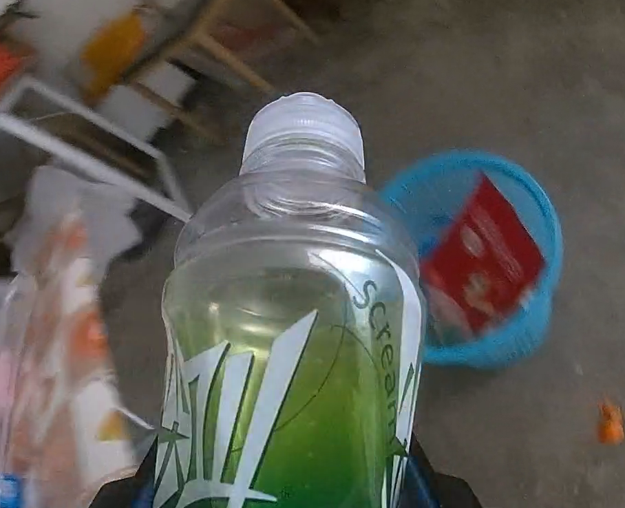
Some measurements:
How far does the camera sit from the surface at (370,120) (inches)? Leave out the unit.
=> 38.5
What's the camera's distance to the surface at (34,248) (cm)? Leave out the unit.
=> 141.0
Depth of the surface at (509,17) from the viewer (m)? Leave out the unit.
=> 0.845
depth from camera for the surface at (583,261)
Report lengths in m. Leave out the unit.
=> 0.546
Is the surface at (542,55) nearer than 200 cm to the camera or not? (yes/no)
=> yes
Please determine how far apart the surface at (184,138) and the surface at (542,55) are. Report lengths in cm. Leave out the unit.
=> 136.5
